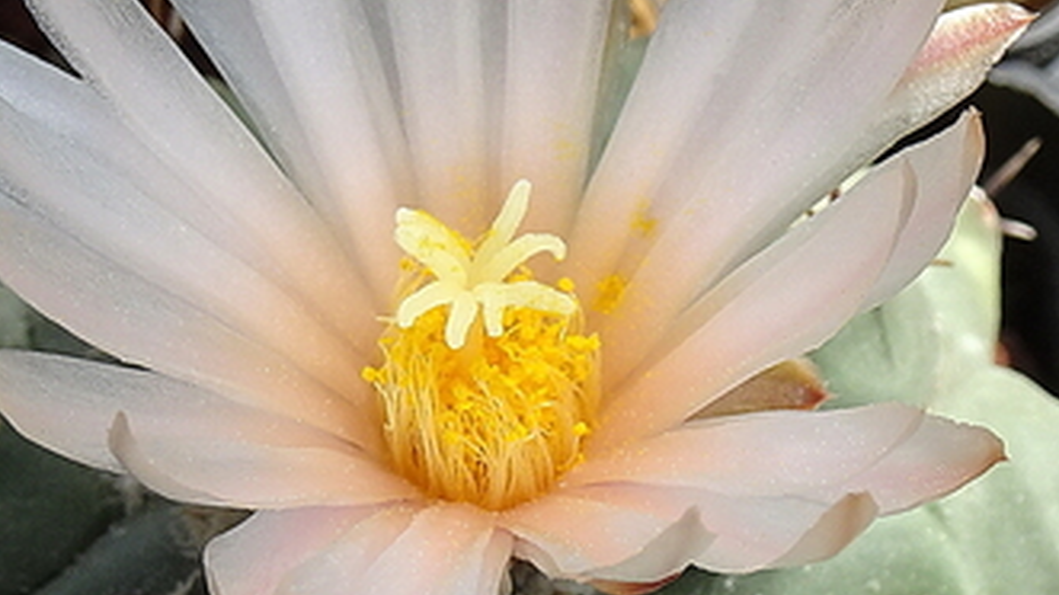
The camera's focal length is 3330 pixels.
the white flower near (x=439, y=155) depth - 132 millimetres
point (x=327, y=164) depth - 130 millimetres
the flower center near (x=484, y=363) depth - 128 millimetres
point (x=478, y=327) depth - 130 millimetres
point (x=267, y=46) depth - 128 millimetres
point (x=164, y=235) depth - 123 millimetres
